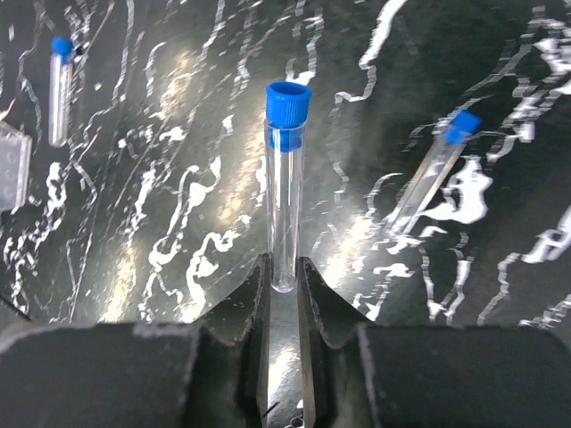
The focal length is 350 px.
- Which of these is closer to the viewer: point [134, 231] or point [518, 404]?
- Point [518, 404] is the nearer one.
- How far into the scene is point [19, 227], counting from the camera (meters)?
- 0.365 m.
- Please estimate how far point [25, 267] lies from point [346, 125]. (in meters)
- Estimated: 0.379 m.
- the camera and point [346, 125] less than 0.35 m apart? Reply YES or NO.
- YES
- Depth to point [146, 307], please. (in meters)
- Roughly 0.326 m from the viewpoint.
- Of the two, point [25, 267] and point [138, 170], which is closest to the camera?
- Point [138, 170] is closer to the camera.
